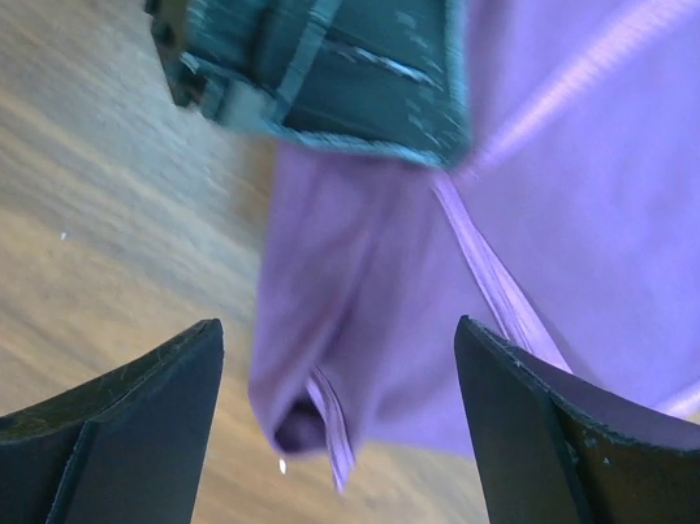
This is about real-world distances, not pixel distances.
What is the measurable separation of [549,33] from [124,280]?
180 mm

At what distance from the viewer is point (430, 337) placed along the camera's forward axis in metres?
0.219

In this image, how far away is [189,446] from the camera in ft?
0.382

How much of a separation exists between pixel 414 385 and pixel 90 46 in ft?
0.596

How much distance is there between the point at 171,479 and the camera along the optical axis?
0.104 metres

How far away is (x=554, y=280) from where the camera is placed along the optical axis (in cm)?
20.9

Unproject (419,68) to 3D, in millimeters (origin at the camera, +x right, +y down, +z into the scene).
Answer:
(18, -51, 136)

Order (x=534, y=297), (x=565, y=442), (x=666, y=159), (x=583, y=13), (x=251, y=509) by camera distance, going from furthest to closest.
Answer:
(x=251, y=509) → (x=534, y=297) → (x=666, y=159) → (x=583, y=13) → (x=565, y=442)

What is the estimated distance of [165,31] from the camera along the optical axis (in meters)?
0.100

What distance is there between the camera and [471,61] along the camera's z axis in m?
0.171

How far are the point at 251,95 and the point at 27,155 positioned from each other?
0.132m

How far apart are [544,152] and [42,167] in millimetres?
182

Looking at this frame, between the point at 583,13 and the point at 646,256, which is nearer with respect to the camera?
the point at 583,13

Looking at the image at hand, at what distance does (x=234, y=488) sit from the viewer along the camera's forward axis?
256 millimetres

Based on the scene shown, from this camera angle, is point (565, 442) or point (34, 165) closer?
point (565, 442)

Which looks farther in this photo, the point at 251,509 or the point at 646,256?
the point at 251,509

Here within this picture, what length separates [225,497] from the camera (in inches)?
10.20

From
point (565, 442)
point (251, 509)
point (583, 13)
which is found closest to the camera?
point (565, 442)

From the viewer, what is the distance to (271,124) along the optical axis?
11.1cm

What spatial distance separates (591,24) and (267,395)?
181 millimetres

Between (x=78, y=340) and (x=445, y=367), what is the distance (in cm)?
15.9

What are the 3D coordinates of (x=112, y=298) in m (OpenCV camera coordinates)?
(-0.097, 0.015, 0.207)

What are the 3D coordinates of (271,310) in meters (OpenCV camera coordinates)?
(-0.032, 0.019, 0.205)
